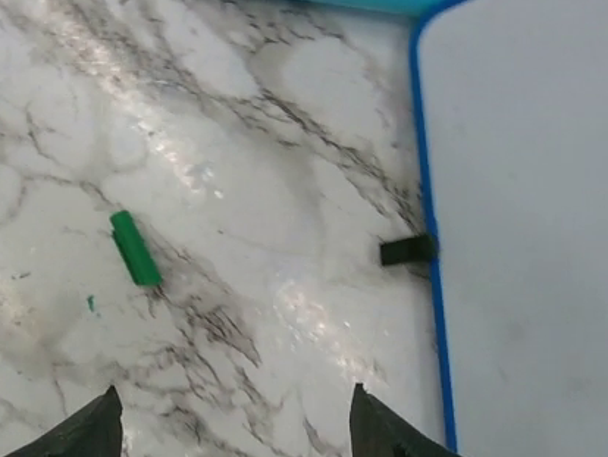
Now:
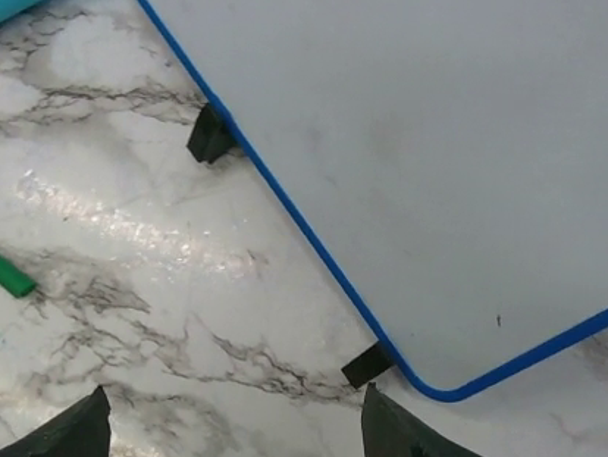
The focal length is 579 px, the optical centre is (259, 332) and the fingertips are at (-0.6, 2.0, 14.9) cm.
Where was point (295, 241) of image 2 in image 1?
[419, 374]
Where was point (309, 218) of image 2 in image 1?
[456, 382]
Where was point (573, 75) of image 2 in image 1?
out of view
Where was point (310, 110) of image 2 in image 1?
[523, 310]
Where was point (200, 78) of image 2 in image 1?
[430, 201]
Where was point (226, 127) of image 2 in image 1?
[430, 257]
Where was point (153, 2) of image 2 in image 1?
[426, 96]
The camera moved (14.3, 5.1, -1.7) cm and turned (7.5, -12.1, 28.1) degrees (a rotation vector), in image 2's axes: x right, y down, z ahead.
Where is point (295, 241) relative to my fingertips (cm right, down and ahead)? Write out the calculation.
Same point in image 1: (419, 374)
Lens distortion: small
Without the rotation = (419, 374) rotated by (-7.5, 12.1, -28.1) degrees = (579, 335)
Shift in x = 579 − 295 = 284 px
Pixels from centre = 579 − 259 = 320 px
Depth = (focal length × move right − pixels from centre × move ahead) / shift = (579 × 14.3 − 320 × (-1.7)) / 284 = (8279.7 − (-544)) / 284 = 8823.7 / 284 = 31.1 cm
Right of the camera = (x − centre x) × depth / focal length = (295 − 259) × 31.1 / 579 = 1.9 cm
Down from the camera = (y − centre y) × depth / focal length = (241 − 332) × 31.1 / 579 = -4.9 cm
Offset = (right, down, depth) − fingertips = (1.9, -4.9, 31.1) − (-0.6, 2.0, 14.9) = (2.5, -6.9, 16.2) cm
Between the fingers? no
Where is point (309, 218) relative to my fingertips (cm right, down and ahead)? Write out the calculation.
Same point in image 1: (456, 382)
Lens distortion: small
Without the rotation = (456, 382) rotated by (-7.5, 12.1, -28.1) degrees = (623, 323)
Shift in x = 623 − 309 = 314 px
Pixels from centre = 623 − 259 = 364 px
Depth = (focal length × move right − pixels from centre × move ahead) / shift = (579 × 14.3 − 364 × (-1.7)) / 314 = (8279.7 − (-618.8)) / 314 = 8898.5 / 314 = 28.3 cm
Right of the camera = (x − centre x) × depth / focal length = (309 − 259) × 28.3 / 579 = 2.4 cm
Down from the camera = (y − centre y) × depth / focal length = (218 − 332) × 28.3 / 579 = -5.6 cm
Offset = (right, down, depth) − fingertips = (2.4, -5.6, 28.3) − (-0.6, 2.0, 14.9) = (3.0, -7.6, 13.4) cm
Between the fingers? no
